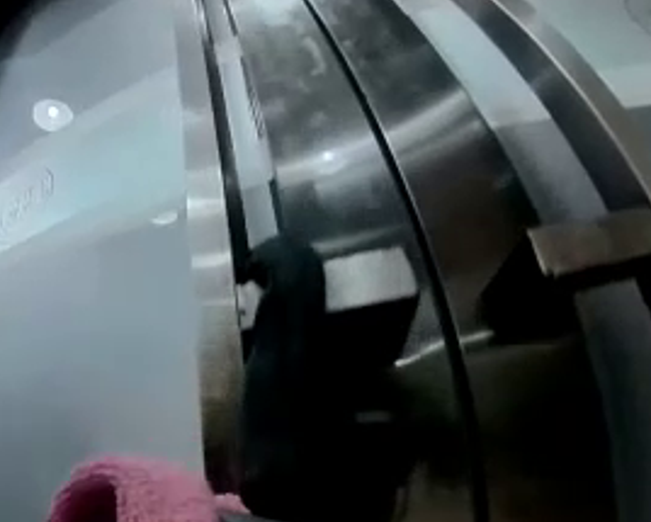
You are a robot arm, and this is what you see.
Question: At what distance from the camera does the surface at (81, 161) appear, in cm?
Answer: 38.9 centimeters

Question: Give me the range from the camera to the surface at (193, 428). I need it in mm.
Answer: 232 millimeters

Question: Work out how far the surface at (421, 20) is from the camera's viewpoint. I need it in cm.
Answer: 37.9 centimeters

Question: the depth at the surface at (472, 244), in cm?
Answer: 26.4 centimeters

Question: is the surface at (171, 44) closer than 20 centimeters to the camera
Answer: no

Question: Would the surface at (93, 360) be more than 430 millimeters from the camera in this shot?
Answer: no

